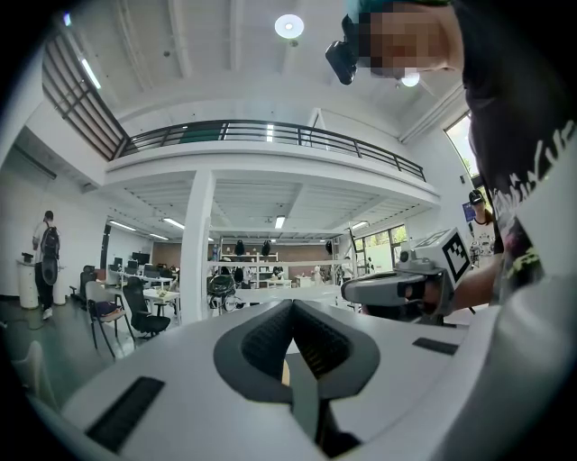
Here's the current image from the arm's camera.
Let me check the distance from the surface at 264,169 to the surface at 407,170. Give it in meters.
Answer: Close to 3.84 m.
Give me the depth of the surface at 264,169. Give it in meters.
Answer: Looks like 1.75 m.
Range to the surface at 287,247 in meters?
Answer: I'd estimate 6.35 m.
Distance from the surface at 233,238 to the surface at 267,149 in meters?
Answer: Roughly 1.49 m.
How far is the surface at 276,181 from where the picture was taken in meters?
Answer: Estimated at 2.42 m.
